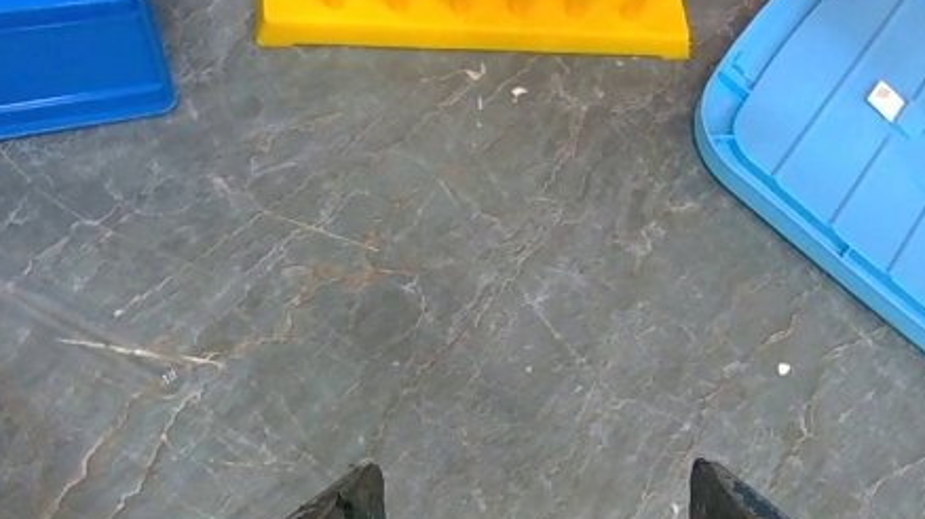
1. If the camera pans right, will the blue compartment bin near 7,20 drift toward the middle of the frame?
no
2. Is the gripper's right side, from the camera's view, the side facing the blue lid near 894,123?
yes
